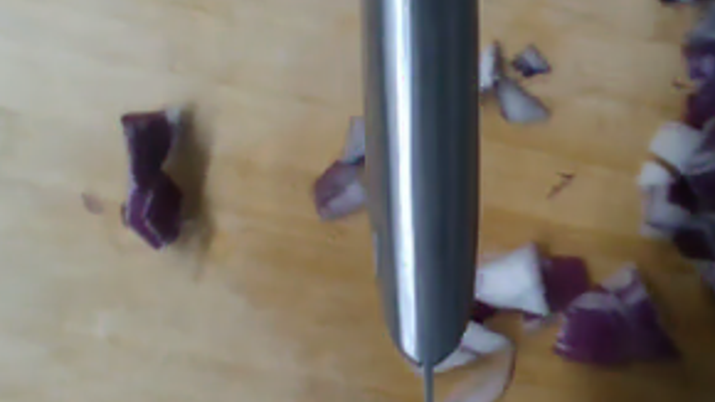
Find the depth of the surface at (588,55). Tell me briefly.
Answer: 12.8 inches or so.
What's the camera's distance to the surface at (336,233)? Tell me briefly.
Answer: Around 13.0 inches.
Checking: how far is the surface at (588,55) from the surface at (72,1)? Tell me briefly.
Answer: Approximately 6.0 inches.
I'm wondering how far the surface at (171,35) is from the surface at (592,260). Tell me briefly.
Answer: About 5.5 inches.
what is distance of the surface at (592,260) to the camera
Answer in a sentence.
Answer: The surface at (592,260) sits about 12.8 inches away.
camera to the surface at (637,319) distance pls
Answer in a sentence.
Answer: I'd estimate 12.7 inches.
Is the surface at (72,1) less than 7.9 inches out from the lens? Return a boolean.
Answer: False
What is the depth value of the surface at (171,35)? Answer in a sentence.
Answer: Its depth is about 13.1 inches.
